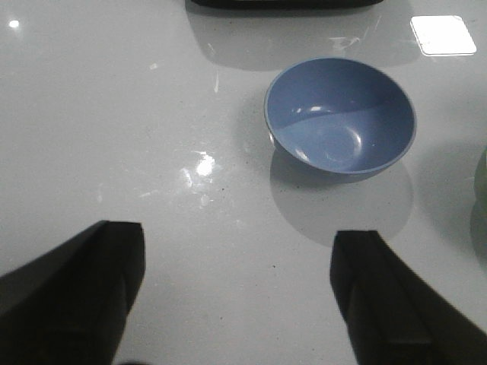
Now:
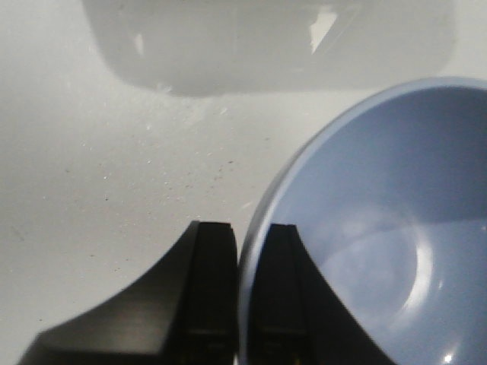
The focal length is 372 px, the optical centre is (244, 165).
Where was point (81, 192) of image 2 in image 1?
[191, 113]
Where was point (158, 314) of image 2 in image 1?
on the gripper
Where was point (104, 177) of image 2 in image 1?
[205, 106]
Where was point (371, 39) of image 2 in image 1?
[369, 43]
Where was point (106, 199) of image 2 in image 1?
[206, 117]
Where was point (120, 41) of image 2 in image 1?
[217, 44]
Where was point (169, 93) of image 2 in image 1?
[244, 67]
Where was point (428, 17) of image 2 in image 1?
[406, 33]
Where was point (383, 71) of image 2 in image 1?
[379, 59]
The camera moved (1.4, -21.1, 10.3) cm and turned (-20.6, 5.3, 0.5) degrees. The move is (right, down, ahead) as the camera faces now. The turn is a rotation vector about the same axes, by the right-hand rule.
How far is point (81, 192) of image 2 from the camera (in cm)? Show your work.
In image 1: (191, 113)
Lens distortion: small
With the camera's turn undone = (191, 113) rotated by (20.6, -5.3, -0.5) degrees = (145, -39)
Shift in y = -39 - 192 = -231 px
Pixels from centre = -39 - 165 = -204 px
Depth = (focal length × move down - pixels from centre × move ahead) / shift = (372 × (-21.1) - (-204) × 10.3) / (-231) = (-7849.2 - (-2101.2)) / (-231) = -5748 / (-231) = 24.9 cm
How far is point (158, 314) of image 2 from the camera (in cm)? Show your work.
In image 1: it moves with the camera, so can't triangulate
Depth ≈ 7.1 cm
